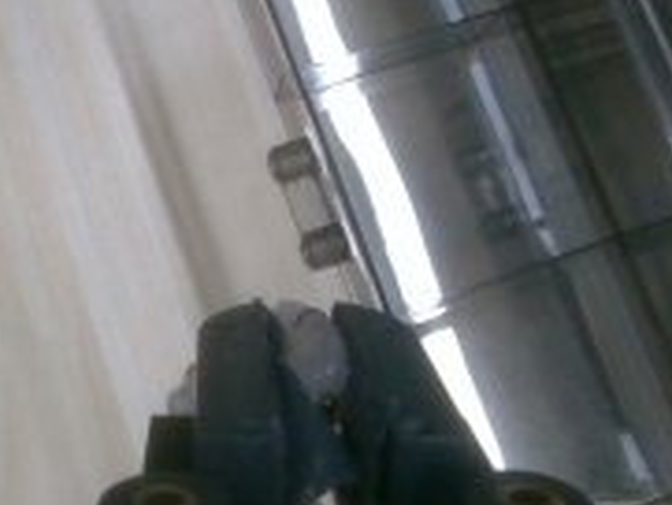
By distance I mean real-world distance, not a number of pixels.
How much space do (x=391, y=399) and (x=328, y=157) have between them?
0.130 metres

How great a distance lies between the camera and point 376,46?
0.326 meters

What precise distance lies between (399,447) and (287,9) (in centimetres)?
16.3

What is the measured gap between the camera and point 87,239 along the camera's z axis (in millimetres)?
280

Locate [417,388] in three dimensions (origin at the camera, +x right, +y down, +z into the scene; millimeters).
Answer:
(9, 15, 90)

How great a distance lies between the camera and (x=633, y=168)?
24.8cm

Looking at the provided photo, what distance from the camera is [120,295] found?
278 mm

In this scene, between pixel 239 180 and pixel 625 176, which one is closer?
pixel 625 176

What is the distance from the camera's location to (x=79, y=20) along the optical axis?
0.301 meters

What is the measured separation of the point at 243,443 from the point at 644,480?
0.195 meters

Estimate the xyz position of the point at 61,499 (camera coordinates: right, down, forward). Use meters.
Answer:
(-0.091, 0.082, 0.255)

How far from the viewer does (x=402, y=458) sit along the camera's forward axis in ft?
0.261

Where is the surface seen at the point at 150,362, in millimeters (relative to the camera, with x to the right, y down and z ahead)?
(-65, 38, 275)

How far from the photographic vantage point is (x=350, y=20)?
0.330 meters

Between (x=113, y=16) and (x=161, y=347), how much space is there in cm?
12.8

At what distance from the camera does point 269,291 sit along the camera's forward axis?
0.960 ft

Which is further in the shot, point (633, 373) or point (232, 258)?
point (232, 258)

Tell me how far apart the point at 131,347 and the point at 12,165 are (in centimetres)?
7.9

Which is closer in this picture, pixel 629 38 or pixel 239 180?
pixel 629 38

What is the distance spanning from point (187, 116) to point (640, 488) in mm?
195

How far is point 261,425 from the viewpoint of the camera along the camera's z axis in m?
0.081

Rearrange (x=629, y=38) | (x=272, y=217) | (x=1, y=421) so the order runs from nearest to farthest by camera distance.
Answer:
(x=629, y=38) < (x=1, y=421) < (x=272, y=217)

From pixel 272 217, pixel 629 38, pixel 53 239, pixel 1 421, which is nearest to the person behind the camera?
pixel 629 38
